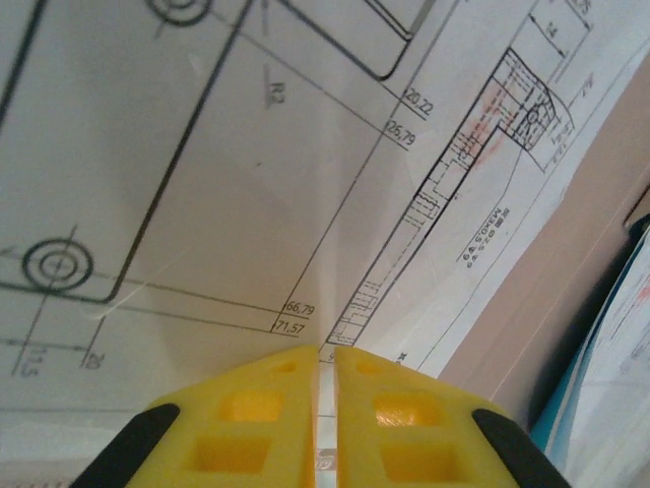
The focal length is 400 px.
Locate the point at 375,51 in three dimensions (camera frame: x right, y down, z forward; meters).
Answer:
(0.008, -0.031, 0.065)

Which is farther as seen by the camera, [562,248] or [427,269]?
[562,248]

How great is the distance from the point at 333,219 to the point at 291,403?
3.4cm

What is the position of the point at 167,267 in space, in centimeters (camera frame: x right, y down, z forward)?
(-2.7, 0.4, 6.8)

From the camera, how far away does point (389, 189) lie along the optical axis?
3.16 inches

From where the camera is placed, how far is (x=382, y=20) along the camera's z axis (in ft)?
0.21

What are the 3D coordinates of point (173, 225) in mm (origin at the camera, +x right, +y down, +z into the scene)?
(-24, -3, 64)

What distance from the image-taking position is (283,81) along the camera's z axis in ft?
0.20

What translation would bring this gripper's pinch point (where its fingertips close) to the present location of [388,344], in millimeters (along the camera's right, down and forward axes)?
(16, -3, 11)

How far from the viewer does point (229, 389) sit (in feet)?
0.23

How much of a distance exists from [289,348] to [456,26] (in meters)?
0.07

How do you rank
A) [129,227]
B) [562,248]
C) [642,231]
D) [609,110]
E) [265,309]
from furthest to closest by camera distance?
[642,231] > [562,248] > [609,110] > [265,309] > [129,227]

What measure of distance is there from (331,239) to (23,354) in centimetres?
5.5

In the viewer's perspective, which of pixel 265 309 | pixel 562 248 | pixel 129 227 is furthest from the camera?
pixel 562 248

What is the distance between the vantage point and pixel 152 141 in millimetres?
57

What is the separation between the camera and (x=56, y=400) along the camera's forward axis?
0.07 m

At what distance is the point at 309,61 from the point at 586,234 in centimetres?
12.1

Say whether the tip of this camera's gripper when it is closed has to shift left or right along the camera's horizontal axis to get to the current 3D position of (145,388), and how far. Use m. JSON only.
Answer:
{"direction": "left", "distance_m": 0.035}

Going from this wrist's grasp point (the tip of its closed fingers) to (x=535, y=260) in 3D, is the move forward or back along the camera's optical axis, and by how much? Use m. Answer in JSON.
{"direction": "forward", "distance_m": 0.030}

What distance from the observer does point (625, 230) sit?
15.0 centimetres

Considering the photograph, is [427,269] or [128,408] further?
[427,269]

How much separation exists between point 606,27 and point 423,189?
0.06 m

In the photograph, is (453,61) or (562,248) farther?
(562,248)

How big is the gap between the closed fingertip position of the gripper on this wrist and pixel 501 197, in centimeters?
6.1

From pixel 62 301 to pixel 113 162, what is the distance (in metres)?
0.02

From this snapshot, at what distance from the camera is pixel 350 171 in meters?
0.07

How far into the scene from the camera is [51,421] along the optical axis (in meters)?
0.07
